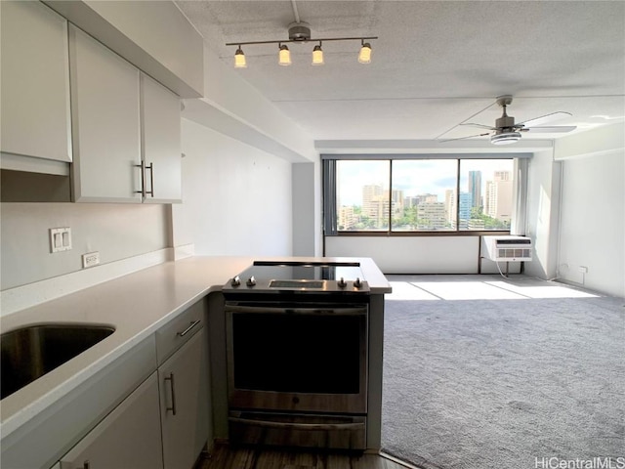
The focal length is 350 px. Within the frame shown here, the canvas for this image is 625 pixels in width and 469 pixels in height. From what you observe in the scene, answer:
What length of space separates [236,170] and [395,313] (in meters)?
2.53

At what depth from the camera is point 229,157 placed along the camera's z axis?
347 cm

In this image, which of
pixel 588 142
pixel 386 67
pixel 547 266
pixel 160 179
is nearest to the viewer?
pixel 160 179

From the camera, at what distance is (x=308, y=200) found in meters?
5.96

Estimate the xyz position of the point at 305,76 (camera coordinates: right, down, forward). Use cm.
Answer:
(-6, -124, 278)

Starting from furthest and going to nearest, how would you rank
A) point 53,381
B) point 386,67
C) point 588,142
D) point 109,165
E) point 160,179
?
point 588,142 > point 386,67 > point 160,179 > point 109,165 > point 53,381

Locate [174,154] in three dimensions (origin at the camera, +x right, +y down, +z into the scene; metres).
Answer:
(-0.79, -0.46, 2.03)

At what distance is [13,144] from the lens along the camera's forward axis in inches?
40.1

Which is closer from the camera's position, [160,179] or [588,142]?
[160,179]

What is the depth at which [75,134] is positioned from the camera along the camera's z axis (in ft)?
4.17

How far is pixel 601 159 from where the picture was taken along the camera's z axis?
5.14m

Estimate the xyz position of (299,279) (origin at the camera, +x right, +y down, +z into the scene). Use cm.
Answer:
(-8, 26, 203)

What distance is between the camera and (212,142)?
10.1ft

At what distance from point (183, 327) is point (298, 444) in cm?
98

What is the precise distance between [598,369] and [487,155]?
14.8ft

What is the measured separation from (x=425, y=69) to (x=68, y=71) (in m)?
2.31

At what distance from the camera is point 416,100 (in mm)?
3428

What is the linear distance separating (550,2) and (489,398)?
243 cm

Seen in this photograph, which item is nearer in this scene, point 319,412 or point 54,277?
point 54,277

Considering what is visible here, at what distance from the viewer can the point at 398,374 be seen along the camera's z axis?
9.30 feet

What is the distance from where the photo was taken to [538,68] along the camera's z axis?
2.64m

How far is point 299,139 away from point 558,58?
2.97m

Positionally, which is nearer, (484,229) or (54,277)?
(54,277)
